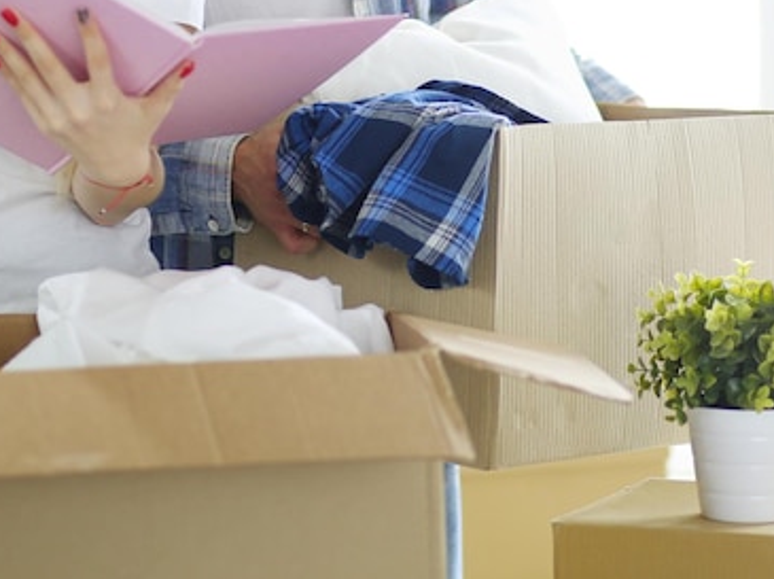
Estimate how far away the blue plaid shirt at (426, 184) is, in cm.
317.4
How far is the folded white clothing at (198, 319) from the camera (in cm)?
272.8
